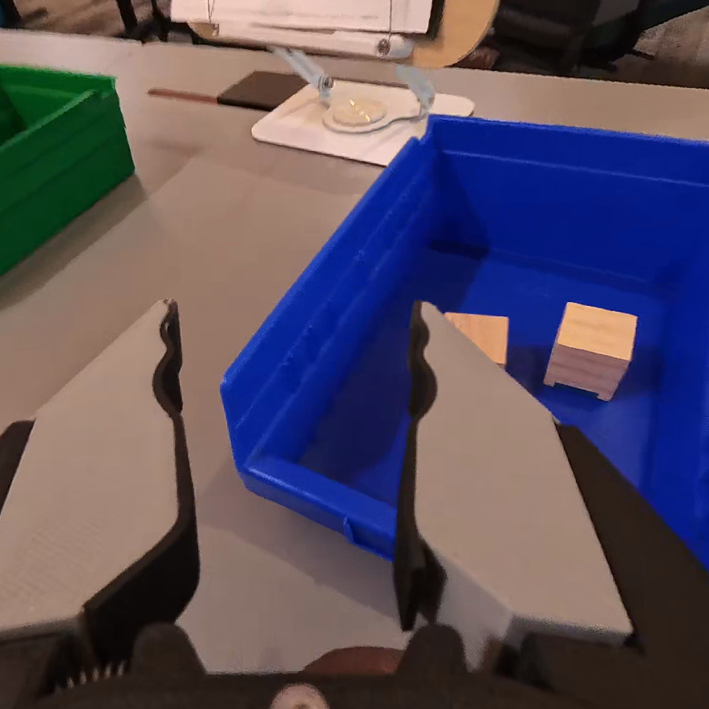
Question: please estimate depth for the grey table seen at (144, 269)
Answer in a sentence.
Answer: The camera is separated from the grey table seen at (144, 269) by 46.5 centimeters.

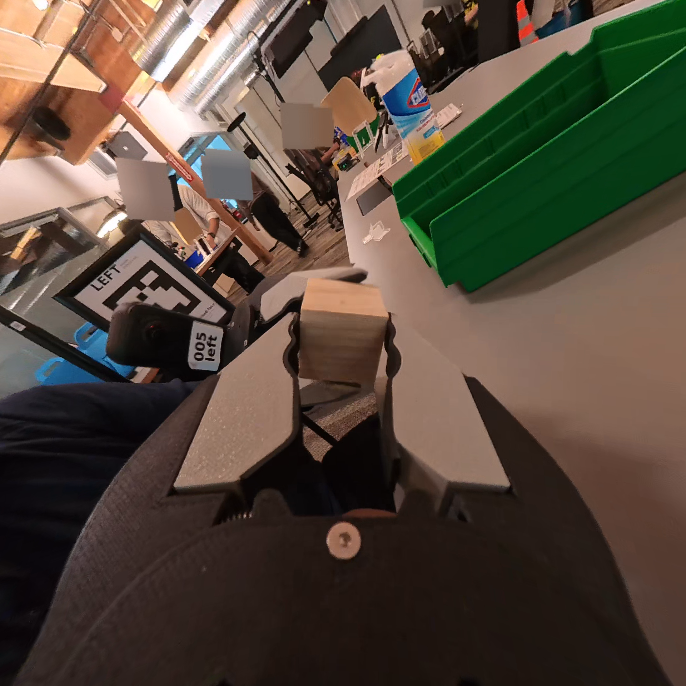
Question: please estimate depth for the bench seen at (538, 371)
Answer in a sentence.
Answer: The camera is separated from the bench seen at (538, 371) by 22.1 centimeters.

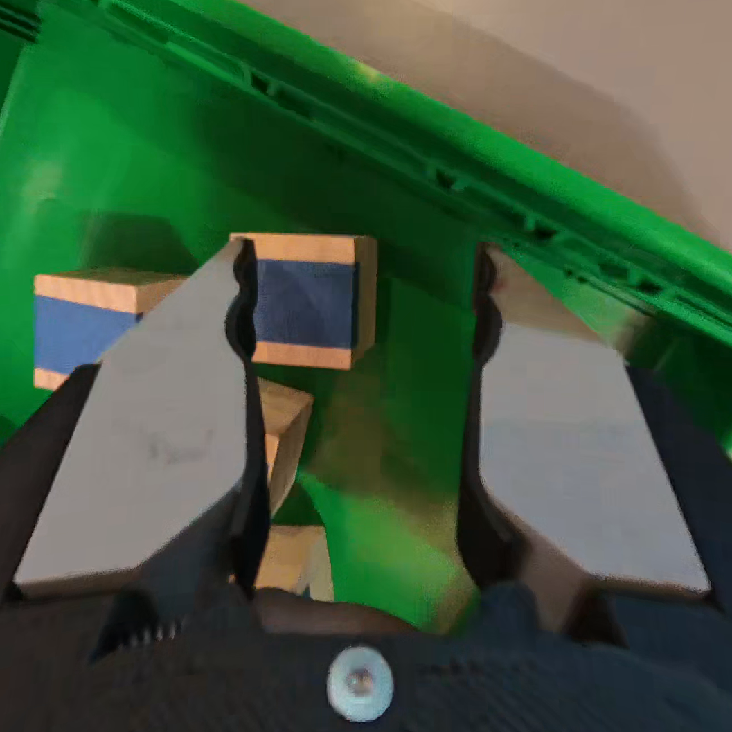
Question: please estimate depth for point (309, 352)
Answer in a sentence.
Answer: The camera is separated from point (309, 352) by 16.7 centimeters.

